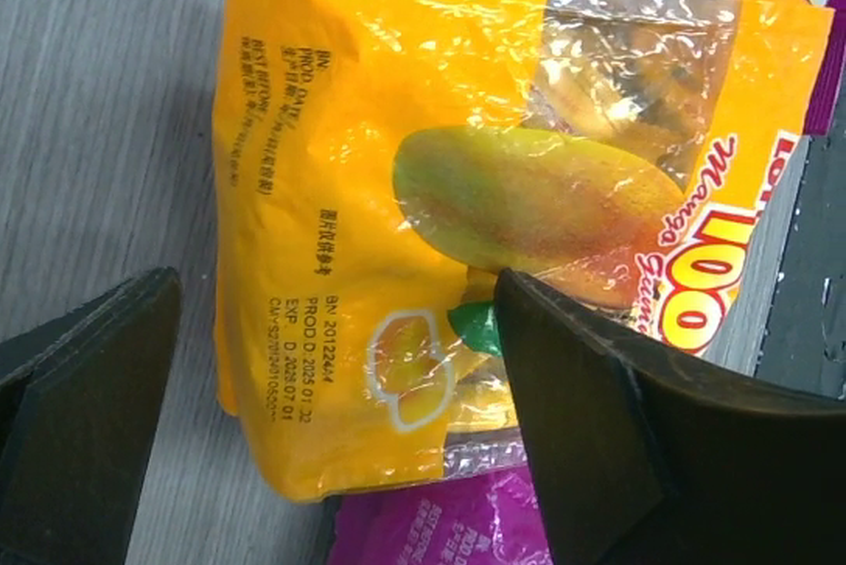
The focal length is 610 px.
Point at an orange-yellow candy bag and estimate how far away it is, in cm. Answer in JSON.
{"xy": [433, 125], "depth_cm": 11.9}
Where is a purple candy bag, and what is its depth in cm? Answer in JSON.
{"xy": [475, 526], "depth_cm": 16.4}
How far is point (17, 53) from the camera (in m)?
0.182
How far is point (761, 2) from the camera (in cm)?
13.4
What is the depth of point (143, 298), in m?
0.123
